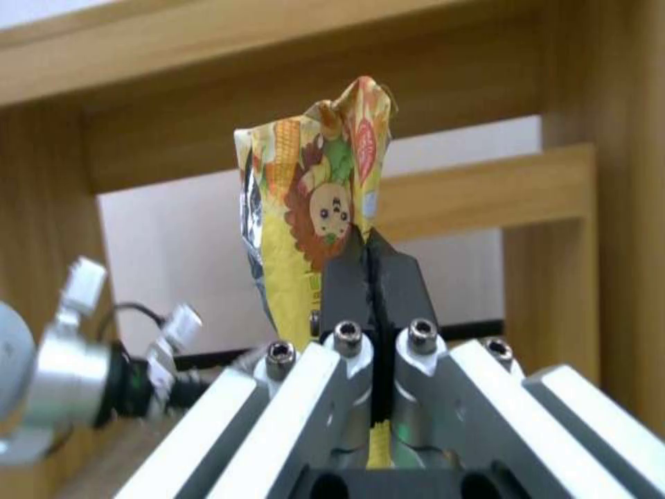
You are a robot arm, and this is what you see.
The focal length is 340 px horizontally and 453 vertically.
Estimate the distance between the camera and point x=104, y=143. Answer: 980 millimetres.
Going by depth from the camera, is point x=20, y=89 the nearer one relative to point x=293, y=90? Reply YES or NO. Answer: YES
Range to point x=611, y=389? Answer: Looks like 659 millimetres.
Pick the farther one: point x=546, y=54 or point x=463, y=312. Answer: Point x=463, y=312 is more distant.
Could you estimate how far point x=165, y=105 is from the camera? Answer: Roughly 946 millimetres from the viewpoint.
